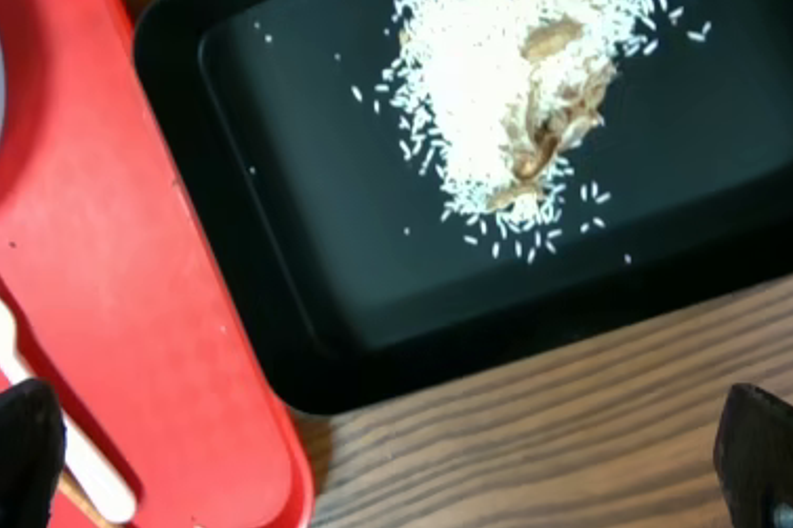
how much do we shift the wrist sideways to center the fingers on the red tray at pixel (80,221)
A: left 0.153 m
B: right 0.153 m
A

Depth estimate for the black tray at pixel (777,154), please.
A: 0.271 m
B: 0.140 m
A

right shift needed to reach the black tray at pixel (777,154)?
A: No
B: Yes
B

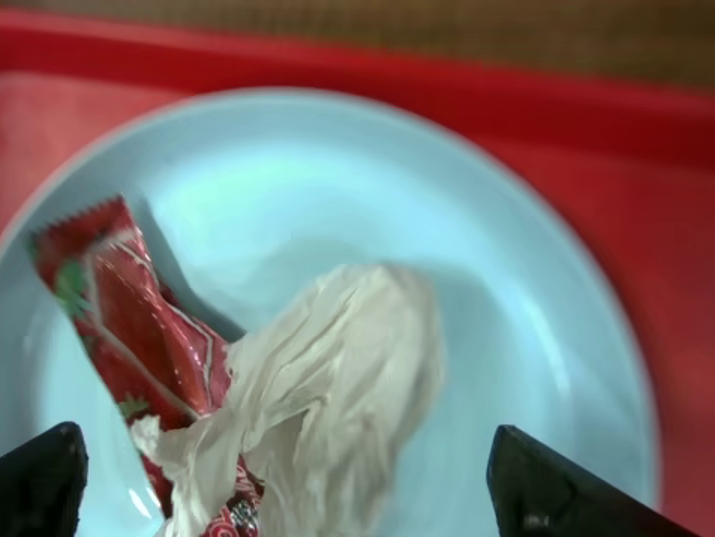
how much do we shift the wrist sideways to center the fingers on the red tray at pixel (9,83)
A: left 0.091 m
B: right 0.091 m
A

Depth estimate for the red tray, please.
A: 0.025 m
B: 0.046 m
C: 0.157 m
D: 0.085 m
C

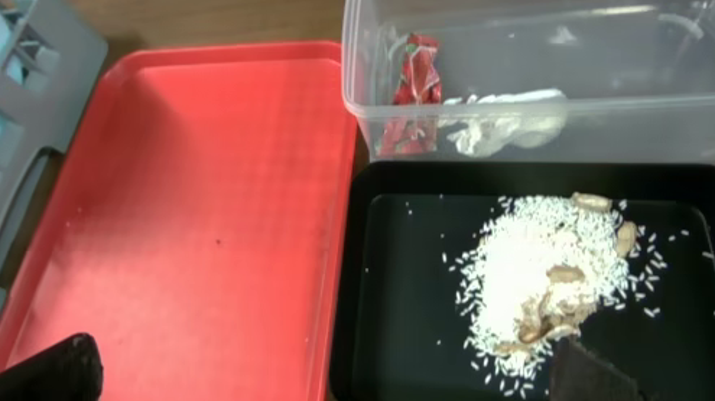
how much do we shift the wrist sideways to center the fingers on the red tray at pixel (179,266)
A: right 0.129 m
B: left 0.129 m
B

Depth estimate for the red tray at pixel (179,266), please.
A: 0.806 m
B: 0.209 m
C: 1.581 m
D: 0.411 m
D

